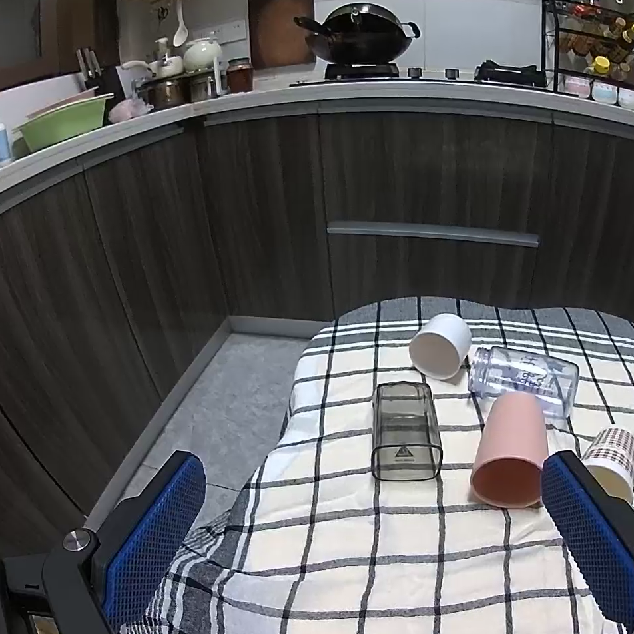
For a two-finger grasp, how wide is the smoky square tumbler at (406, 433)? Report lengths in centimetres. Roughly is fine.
Maybe 8 centimetres.
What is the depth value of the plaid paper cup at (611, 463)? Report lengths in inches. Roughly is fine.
That's 12 inches.
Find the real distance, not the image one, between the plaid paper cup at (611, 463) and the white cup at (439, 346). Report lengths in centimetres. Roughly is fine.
About 25 centimetres.
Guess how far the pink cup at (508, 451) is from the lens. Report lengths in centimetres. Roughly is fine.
Estimated at 34 centimetres.
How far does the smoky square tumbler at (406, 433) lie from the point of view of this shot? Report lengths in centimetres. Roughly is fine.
The smoky square tumbler at (406, 433) sits about 45 centimetres away.
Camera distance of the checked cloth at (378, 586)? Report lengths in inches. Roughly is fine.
Around 12 inches.
